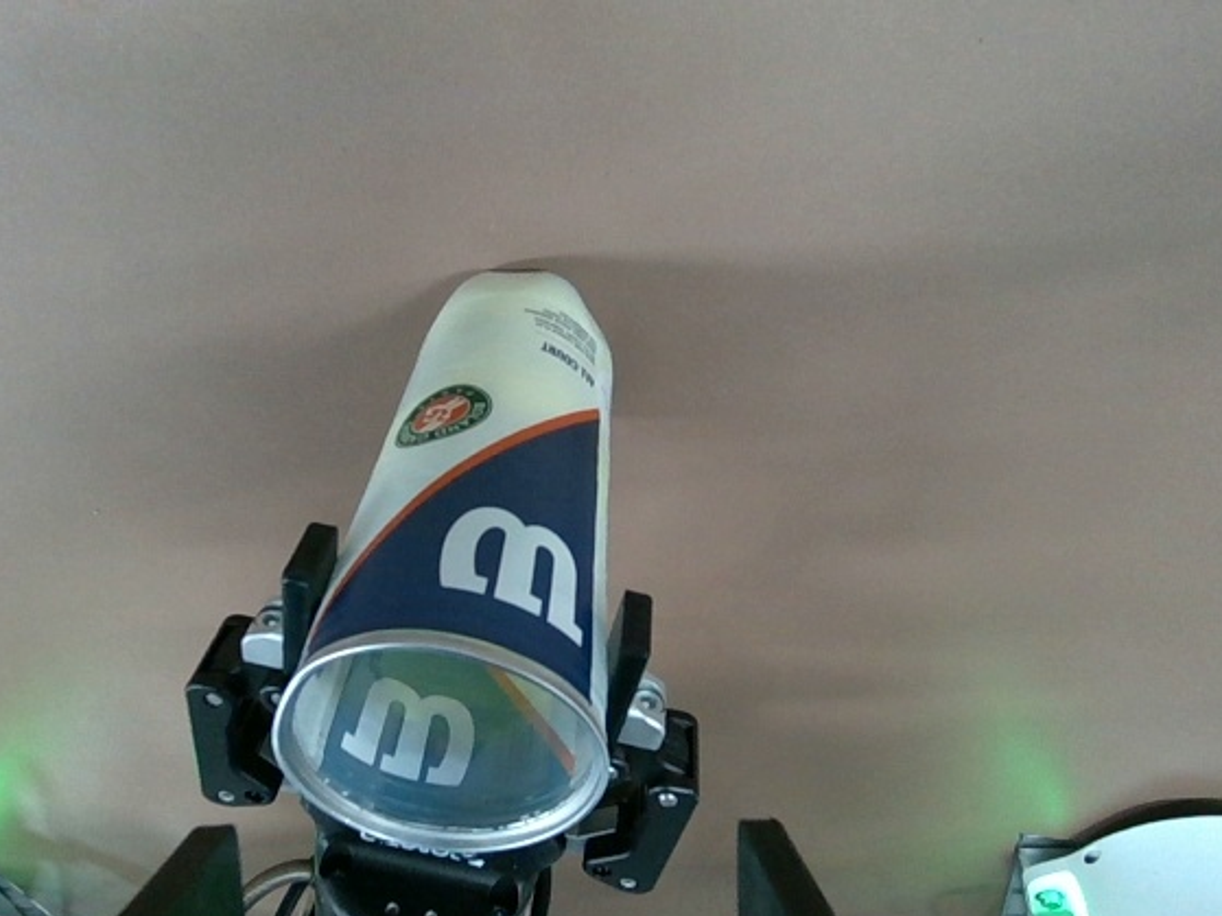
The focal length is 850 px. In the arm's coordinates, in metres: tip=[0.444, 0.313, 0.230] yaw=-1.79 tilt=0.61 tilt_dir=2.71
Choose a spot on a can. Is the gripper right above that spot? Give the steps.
Can: pixel (499, 482)
Spot straight below the gripper: (516, 704)
Gap right in the image ≈ -0.012 m
Gap up in the image ≈ 0.024 m
Image right, in the arm's axes = (cos(yaw), sin(yaw)) = (cos(-1.79), sin(-1.79)) = (-0.217, -0.976)
Image up, in the arm's axes = (-sin(yaw), cos(yaw)) = (0.976, -0.217)
Move = gap right × image right + gap up × image up = -0.012 × (-0.217, -0.976) + 0.024 × (0.976, -0.217) = (0.026, 0.007) m
Goal = tip + move = (0.444, 0.313) + (0.026, 0.007) = (0.470, 0.320) m
Distance to move = √(0.026² + 0.007²) = 0.027 m
Lined up (within 0.02 m)? 0.027 ≥ 0.02, so no
